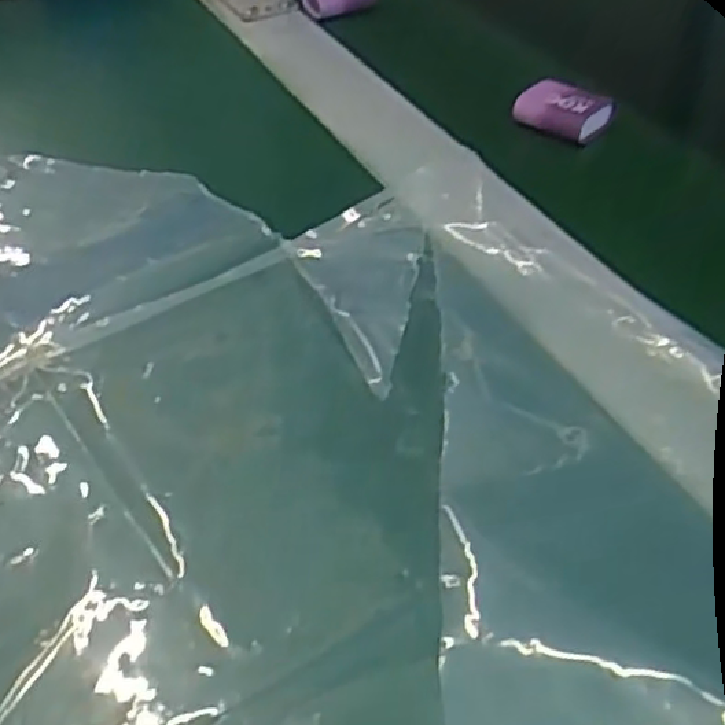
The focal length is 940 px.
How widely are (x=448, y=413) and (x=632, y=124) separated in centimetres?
25.0

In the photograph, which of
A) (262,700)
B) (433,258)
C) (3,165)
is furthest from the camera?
(3,165)

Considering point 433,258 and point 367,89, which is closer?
point 433,258

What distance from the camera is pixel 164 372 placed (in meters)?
0.357

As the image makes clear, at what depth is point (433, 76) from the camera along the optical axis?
68.5 cm

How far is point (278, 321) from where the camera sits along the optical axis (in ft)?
1.212

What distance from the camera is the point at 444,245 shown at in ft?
1.248

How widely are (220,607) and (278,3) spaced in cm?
45.4

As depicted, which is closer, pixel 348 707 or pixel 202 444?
pixel 348 707

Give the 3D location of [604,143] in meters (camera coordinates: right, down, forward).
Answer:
(0.125, -0.113, 0.491)

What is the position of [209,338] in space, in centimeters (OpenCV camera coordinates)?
(-6.0, -0.9, 36.7)

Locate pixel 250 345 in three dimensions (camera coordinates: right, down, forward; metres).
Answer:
(-0.044, -0.007, 0.364)

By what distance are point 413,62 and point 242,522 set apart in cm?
46.6

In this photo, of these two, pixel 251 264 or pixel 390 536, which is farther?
pixel 251 264

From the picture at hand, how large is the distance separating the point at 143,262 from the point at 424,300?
122 millimetres

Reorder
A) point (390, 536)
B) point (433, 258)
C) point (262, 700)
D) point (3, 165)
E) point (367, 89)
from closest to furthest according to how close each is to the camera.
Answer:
point (262, 700) → point (390, 536) → point (433, 258) → point (3, 165) → point (367, 89)

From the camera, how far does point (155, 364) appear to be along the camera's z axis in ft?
1.178

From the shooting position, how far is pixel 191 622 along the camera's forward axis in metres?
0.268

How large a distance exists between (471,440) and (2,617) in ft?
0.511

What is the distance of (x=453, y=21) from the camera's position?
65.7cm

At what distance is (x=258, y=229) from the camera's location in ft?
1.293

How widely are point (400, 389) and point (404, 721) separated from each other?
0.417 feet

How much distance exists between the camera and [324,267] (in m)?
0.371
